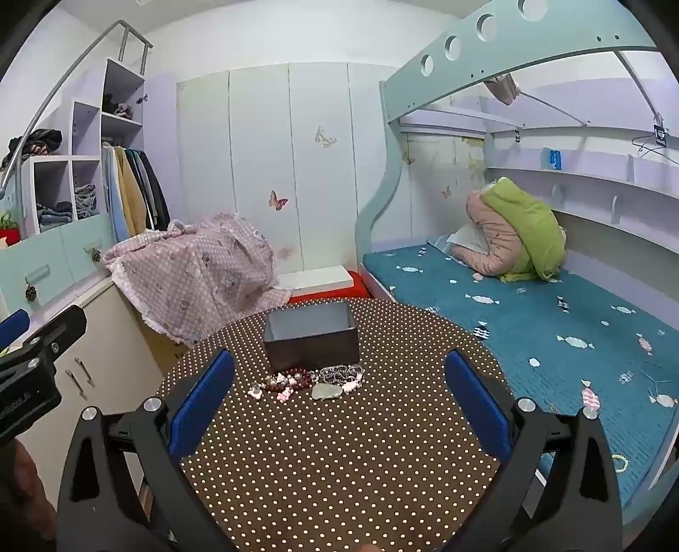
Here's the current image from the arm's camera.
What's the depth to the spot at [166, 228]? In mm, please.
1298 mm
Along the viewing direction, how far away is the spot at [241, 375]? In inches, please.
15.4 in
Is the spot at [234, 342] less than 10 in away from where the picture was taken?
no
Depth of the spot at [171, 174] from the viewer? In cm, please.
131.6 cm
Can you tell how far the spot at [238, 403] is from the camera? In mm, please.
332 mm
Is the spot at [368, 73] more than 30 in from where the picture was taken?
yes
